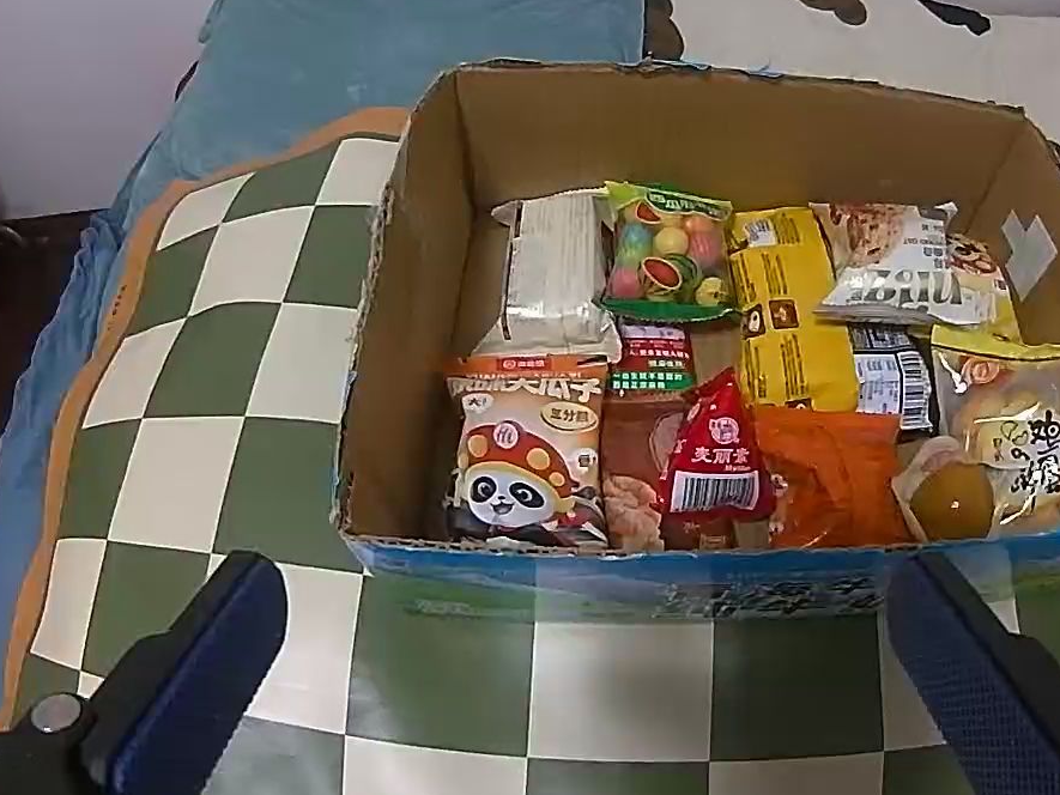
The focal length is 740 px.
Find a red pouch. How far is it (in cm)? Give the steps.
Position in the image: (716, 457)
Edges: (702, 386), (720, 518)
Apparent size = √((720 − 702)² + (518 − 386)²) = 133 px
True size ≈ 5.8 cm
Depth = focal length × true size / apparent size = 740 × 5.8 / 133 = 32.3 cm
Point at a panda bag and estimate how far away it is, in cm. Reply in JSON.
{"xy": [525, 445], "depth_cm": 32.8}
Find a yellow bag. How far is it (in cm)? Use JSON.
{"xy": [788, 308], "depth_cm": 36.4}
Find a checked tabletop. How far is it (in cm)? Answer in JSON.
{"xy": [603, 787], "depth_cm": 27.5}
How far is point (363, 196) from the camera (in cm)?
44.3
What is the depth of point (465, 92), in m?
0.371
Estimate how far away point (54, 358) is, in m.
0.786
